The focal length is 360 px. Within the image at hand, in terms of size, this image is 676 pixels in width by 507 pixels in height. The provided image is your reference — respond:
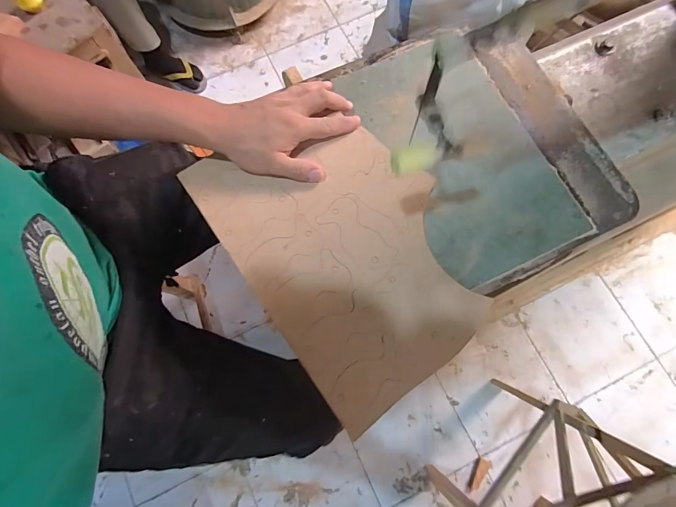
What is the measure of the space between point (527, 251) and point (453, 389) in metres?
0.713

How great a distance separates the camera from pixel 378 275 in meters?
0.400

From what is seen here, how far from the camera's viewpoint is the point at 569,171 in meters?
0.461

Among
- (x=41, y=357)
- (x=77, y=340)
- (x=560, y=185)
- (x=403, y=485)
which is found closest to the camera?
(x=41, y=357)

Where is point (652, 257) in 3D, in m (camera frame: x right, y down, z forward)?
(0.974, 0.012, 1.101)

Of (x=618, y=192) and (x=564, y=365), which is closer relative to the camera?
(x=618, y=192)

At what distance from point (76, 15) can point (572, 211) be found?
102.2 cm

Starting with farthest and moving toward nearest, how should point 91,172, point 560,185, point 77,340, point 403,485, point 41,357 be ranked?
point 403,485, point 91,172, point 560,185, point 77,340, point 41,357

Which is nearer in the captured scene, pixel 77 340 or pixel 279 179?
pixel 77 340

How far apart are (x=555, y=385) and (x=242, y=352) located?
93.0cm

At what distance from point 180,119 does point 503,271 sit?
403mm

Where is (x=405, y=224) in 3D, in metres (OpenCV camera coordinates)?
(0.079, -0.034, 0.419)

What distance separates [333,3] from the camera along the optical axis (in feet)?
4.487

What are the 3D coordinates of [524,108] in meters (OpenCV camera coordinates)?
(0.254, -0.196, 0.485)

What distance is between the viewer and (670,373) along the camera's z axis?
1.017 metres

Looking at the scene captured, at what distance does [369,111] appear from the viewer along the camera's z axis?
1.577 ft

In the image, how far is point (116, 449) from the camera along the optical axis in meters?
0.418

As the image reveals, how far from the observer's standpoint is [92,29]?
2.541 feet

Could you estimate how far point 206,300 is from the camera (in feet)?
3.592

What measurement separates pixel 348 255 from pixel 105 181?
367 millimetres

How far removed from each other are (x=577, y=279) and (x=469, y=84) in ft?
2.827

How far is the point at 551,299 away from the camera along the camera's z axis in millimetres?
1072

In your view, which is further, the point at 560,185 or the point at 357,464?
the point at 357,464
